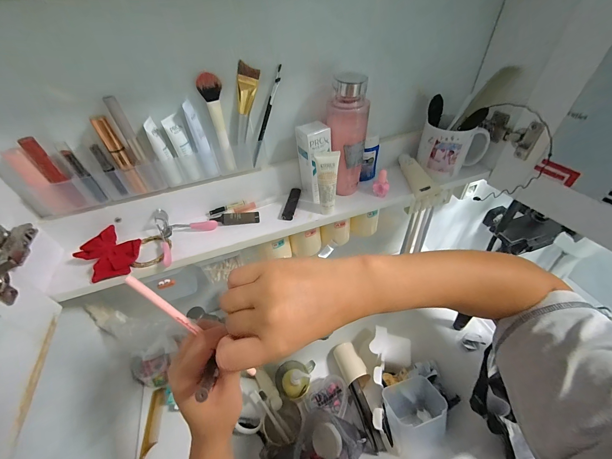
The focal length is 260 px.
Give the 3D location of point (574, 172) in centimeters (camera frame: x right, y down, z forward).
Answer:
(39.8, -8.4, 38.2)

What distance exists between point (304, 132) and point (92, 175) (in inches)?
11.80

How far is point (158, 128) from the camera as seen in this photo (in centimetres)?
35.2

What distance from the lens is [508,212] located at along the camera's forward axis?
28.96 inches

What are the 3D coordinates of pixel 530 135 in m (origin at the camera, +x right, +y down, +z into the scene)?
(0.366, -0.154, 0.419)

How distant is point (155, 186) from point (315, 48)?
0.347 m

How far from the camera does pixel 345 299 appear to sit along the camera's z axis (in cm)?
19.8

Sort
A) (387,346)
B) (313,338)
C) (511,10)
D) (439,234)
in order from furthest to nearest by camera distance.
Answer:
(439,234), (387,346), (511,10), (313,338)

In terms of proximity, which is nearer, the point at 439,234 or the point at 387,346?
the point at 387,346

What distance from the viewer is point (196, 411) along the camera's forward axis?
0.221 meters

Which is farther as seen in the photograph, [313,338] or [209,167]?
[209,167]

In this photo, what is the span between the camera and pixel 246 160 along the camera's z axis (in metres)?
0.411

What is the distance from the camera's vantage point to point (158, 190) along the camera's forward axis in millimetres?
393

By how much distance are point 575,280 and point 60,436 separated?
2310 millimetres

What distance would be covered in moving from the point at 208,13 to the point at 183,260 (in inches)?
13.84

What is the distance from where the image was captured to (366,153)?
46.6 cm

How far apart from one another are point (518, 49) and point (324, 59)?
31.6 centimetres

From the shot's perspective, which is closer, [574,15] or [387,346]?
[574,15]

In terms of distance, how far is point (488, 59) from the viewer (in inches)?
18.22

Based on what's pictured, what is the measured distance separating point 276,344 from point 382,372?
560mm

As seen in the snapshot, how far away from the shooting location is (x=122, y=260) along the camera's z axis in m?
0.366

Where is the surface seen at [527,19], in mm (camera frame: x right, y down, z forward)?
(343, -325, 398)

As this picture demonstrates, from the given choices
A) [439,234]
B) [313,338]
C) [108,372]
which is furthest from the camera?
[439,234]
